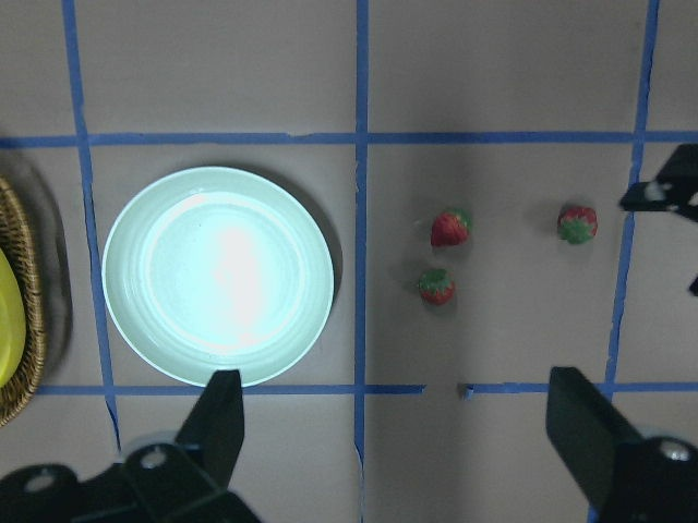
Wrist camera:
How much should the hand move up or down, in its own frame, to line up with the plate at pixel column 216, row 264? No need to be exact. Down 0.03 metres
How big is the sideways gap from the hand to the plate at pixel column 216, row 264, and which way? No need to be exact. Left 0.14 metres
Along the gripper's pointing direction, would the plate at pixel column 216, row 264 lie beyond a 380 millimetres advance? No
